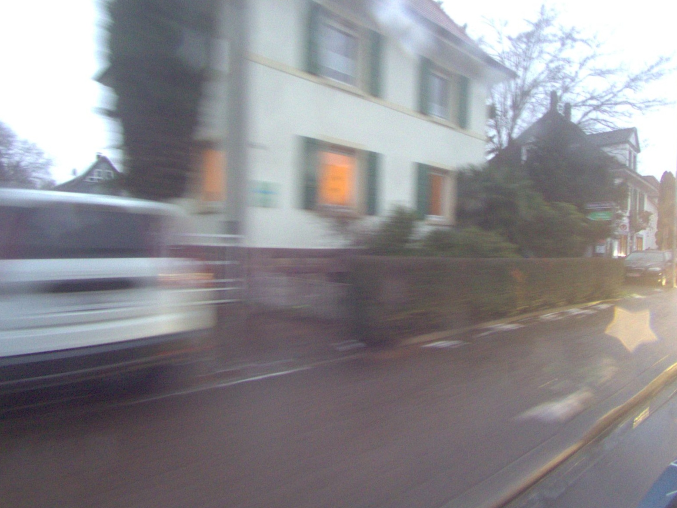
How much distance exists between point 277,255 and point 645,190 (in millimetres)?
35064

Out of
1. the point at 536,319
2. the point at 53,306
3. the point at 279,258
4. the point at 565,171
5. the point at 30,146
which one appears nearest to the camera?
the point at 53,306

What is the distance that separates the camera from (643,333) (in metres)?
7.13

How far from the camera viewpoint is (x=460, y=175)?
525 inches

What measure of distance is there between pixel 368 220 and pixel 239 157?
3.65 meters

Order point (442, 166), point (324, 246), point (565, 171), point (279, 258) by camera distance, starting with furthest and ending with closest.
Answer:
point (565, 171) → point (442, 166) → point (324, 246) → point (279, 258)

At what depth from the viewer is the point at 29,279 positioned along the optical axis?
2727 millimetres

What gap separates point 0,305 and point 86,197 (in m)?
0.86

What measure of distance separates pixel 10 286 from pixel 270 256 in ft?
20.6

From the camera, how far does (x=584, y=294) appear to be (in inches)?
396

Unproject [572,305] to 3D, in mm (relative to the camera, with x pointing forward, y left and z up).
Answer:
(9588, -5203, -1090)

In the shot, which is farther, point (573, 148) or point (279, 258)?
point (573, 148)

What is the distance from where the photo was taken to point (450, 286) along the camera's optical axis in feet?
20.9

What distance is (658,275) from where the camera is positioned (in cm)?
1792

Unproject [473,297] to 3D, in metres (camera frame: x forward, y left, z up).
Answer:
(6.97, -2.18, -0.67)

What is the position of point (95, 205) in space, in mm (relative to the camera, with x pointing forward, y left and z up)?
(3136, 1767, 343)

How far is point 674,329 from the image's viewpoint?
7.51 metres

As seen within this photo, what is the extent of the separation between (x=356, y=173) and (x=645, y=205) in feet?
108

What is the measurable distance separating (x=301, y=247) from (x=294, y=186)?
4.20 feet

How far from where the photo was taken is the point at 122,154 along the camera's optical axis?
24.9 ft

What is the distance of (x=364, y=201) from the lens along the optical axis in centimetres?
1072

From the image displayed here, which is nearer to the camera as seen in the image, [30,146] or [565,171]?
[565,171]
